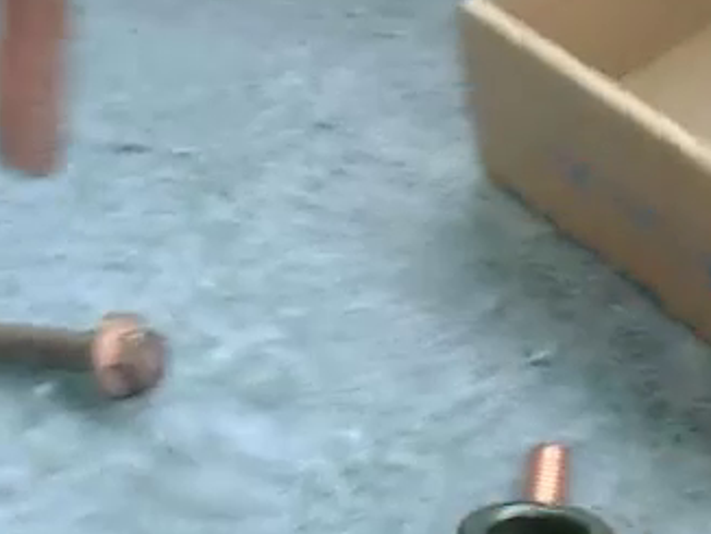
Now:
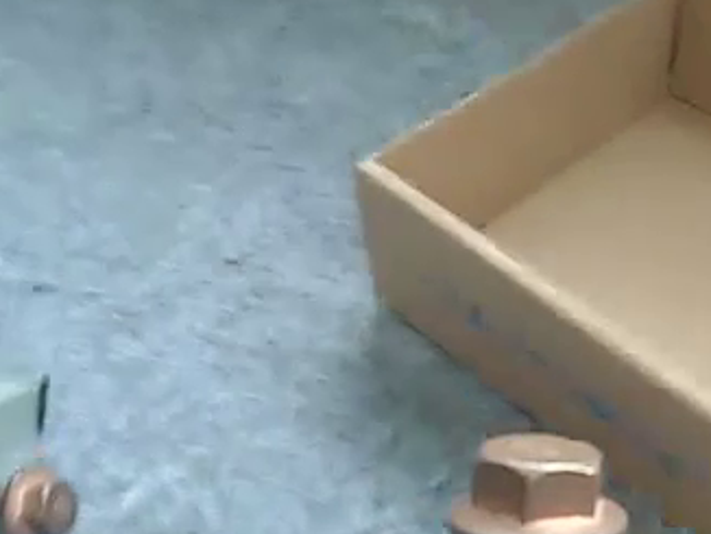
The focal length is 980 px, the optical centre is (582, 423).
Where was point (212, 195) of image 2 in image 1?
[309, 60]
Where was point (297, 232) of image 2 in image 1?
[397, 99]
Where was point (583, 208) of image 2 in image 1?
[706, 79]
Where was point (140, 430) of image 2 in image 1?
[231, 289]
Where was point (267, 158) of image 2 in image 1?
[366, 25]
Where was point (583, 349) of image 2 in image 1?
out of view
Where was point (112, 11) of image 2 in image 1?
out of view
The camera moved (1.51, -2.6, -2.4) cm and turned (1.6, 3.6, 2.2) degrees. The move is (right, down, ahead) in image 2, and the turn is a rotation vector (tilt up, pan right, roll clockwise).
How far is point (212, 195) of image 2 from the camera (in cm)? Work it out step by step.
Same point in image 1: (309, 60)
Lens distortion: small
Without the rotation = (309, 60) rotated by (-1.6, -3.6, -2.2) degrees = (231, 96)
Shift in y = 96 − 195 = -99 px
Pixels from centre = 96 − 423 = -327 px
Depth = (focal length × move down − pixels from centre × move ahead) ÷ shift = (980 × (-2.6) − (-327) × (-2.4)) ÷ (-99) = (-2548 − 784.8) ÷ (-99) = -3332.8 ÷ (-99) = 33.7 cm
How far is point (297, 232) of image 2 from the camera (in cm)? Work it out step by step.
Same point in image 1: (397, 99)
Lens distortion: small
Without the rotation = (397, 99) rotated by (-1.6, -3.6, -2.2) degrees = (322, 133)
Shift in y = 133 − 232 = -99 px
Pixels from centre = 133 − 423 = -290 px
Depth = (focal length × move down − pixels from centre × move ahead) ÷ shift = (980 × (-2.6) − (-290) × (-2.4)) ÷ (-99) = (-2548 − 696) ÷ (-99) = -3244 ÷ (-99) = 32.8 cm
